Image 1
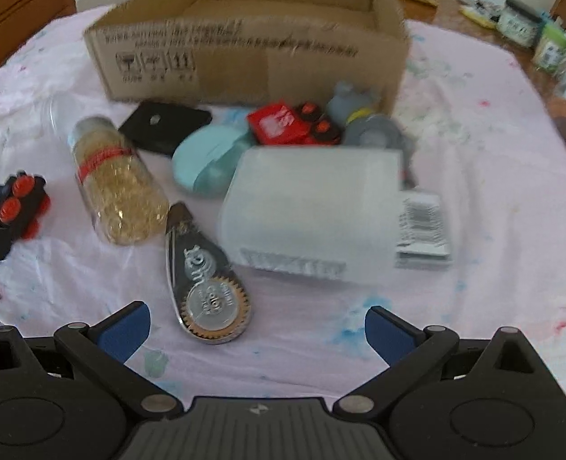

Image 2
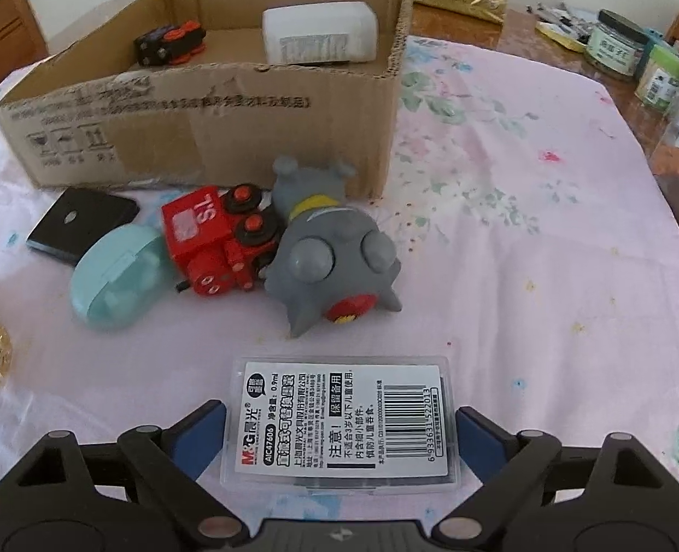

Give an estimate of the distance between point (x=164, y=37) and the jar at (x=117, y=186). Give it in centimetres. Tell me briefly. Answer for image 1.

Somewhere around 12 centimetres.

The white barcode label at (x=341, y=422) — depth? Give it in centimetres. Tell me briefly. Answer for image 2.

Approximately 15 centimetres.

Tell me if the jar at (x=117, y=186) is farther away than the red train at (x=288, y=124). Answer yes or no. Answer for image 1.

No

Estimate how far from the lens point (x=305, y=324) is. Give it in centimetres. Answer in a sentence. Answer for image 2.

Its depth is about 16 centimetres.

